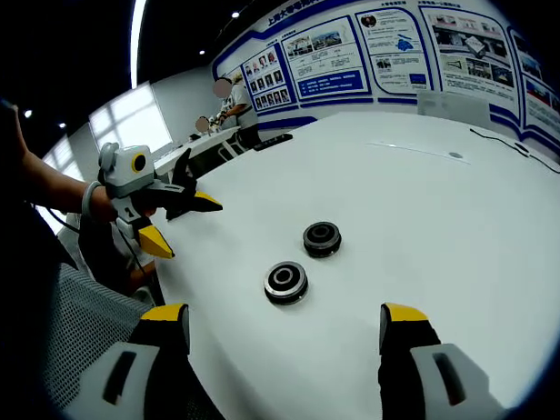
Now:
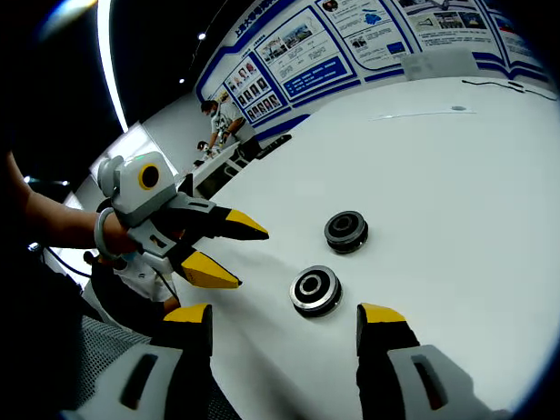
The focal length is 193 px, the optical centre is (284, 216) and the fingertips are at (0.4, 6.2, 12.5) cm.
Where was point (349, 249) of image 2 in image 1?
[321, 254]
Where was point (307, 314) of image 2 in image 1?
[275, 300]
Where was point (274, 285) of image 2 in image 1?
[249, 270]
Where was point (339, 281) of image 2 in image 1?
[307, 278]
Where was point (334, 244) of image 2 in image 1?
[309, 247]
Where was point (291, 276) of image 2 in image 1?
[267, 266]
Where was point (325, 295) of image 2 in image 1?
[293, 287]
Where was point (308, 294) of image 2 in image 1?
[280, 283]
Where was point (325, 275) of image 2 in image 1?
[297, 271]
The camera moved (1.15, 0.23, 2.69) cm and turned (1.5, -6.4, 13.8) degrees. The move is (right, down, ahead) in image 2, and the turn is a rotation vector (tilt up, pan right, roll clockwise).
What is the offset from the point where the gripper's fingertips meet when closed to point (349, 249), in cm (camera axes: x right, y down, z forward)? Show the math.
Match in image 1: (321, 254)
Lens distortion: small
Corrected for the turn = (321, 254) rotated by (-1.5, 6.4, -13.8) degrees = (353, 248)
Disparity in x = 353 - 349 = 4 px, too small to triangulate
Estimated depth ≈ 16.8 cm
Right of the camera ≈ 6.0 cm
Down from the camera ≈ 3.1 cm
Offset = (right, down, depth) - fingertips = (6.0, 3.1, 16.8) - (0.4, 6.2, 12.5) = (5.6, -3.1, 4.3) cm
If I closed now, would that point be between the fingertips? no
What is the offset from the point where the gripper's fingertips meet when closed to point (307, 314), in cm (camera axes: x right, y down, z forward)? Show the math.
Match in image 1: (275, 300)
Lens distortion: too large to triangulate
Estimated depth ≈ 13.8 cm
Right of the camera ≈ 1.8 cm
Down from the camera ≈ 7.8 cm
Offset = (right, down, depth) - fingertips = (1.8, 7.8, 13.8) - (0.4, 6.2, 12.5) = (1.4, 1.6, 1.3) cm
If I closed now, would that point be between the fingertips? maybe
